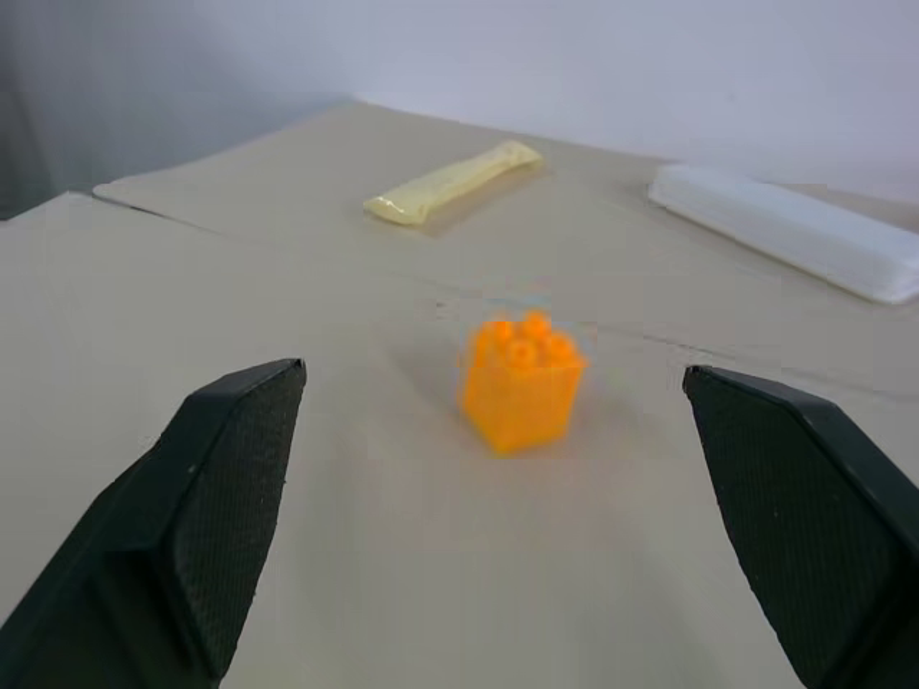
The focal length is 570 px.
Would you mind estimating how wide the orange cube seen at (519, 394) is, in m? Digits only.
0.041
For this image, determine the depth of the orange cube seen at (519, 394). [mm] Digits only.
200
